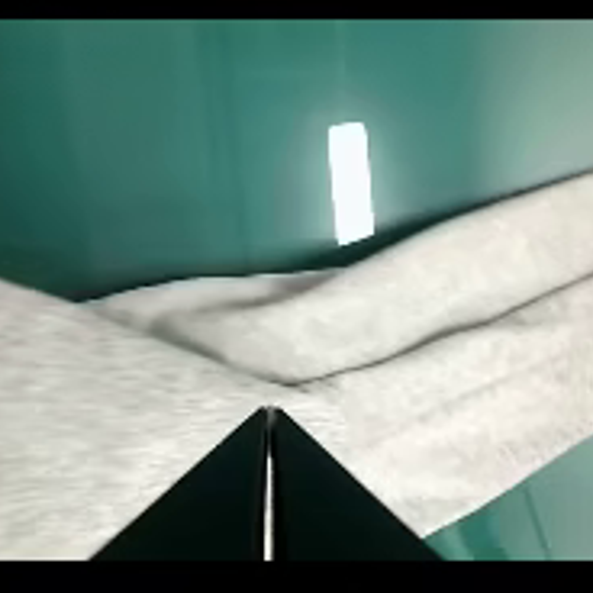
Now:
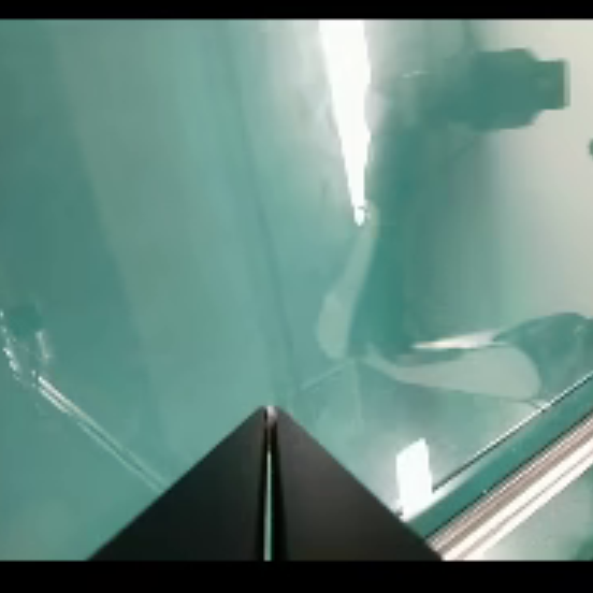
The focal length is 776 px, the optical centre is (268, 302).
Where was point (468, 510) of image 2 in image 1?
out of view
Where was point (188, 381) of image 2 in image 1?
out of view
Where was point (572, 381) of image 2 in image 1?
out of view
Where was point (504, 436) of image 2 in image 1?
out of view
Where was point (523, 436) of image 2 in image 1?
out of view
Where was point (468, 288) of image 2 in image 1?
out of view
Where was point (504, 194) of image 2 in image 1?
out of view
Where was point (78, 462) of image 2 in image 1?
out of view
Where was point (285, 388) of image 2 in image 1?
out of view
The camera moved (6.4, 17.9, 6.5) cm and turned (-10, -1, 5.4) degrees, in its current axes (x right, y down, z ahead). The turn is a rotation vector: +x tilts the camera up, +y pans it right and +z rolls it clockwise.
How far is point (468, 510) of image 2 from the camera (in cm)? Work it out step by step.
In image 1: out of view, so can't triangulate
Depth by eye ≈ 47.7 cm
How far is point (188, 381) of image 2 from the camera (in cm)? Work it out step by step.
In image 1: out of view, so can't triangulate
Depth by eye ≈ 34.4 cm
